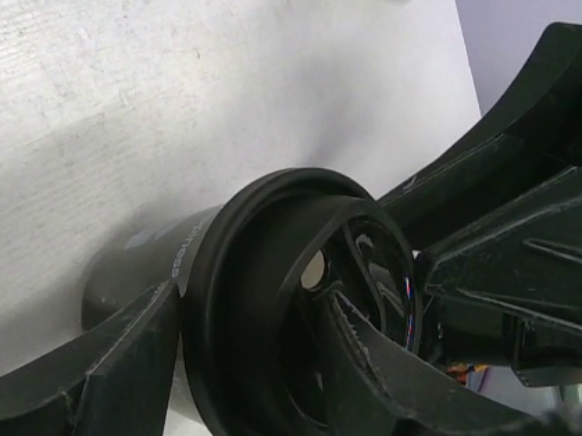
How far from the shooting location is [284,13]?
33.1 centimetres

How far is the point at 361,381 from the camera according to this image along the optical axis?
0.084 m

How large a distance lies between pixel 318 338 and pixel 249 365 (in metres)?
0.020

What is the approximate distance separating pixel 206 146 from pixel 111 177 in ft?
0.193

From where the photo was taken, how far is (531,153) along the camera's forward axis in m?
0.219

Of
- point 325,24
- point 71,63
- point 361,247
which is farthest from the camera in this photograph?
point 325,24

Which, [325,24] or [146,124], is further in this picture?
[325,24]

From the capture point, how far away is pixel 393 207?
0.670 feet

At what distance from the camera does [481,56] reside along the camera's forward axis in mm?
655

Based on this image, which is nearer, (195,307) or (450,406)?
(450,406)

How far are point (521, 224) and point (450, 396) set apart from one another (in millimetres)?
113

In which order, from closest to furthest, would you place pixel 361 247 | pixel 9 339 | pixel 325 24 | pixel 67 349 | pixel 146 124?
pixel 67 349, pixel 361 247, pixel 9 339, pixel 146 124, pixel 325 24

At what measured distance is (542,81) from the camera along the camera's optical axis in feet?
0.711

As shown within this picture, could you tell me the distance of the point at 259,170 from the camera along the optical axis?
30.1cm

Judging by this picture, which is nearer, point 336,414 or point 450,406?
point 450,406

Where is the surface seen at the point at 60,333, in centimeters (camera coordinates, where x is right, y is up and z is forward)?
(-8.6, -4.3, 19.8)

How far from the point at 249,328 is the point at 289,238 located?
1.01 inches

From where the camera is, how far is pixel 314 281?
147mm

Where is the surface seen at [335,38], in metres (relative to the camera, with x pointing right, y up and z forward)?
(0.030, 0.122, 0.378)

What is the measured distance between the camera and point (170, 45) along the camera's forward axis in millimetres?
255

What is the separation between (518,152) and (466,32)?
48.7 cm

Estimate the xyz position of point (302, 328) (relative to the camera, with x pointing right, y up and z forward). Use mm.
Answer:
(3, -28, 140)

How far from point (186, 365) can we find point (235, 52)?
7.91 inches
